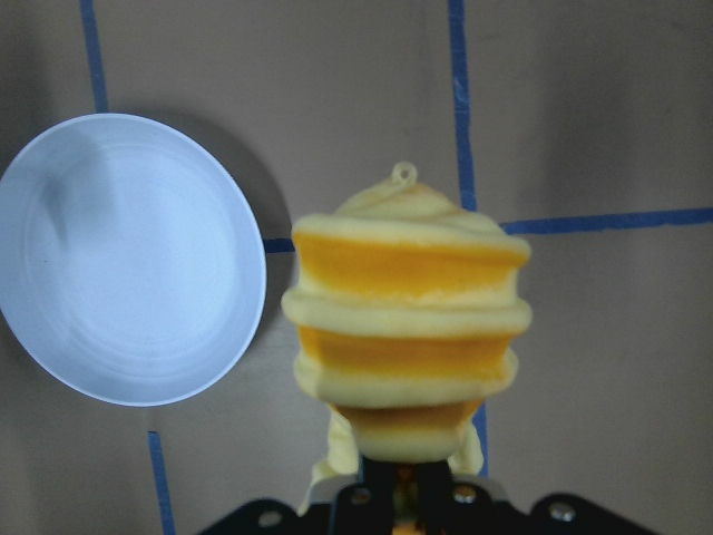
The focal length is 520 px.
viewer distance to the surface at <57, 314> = 15 in.
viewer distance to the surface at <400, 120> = 13 in.
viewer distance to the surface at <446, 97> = 13 in.
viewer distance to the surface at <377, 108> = 13 in.
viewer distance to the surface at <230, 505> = 16 in.
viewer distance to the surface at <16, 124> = 15 in.
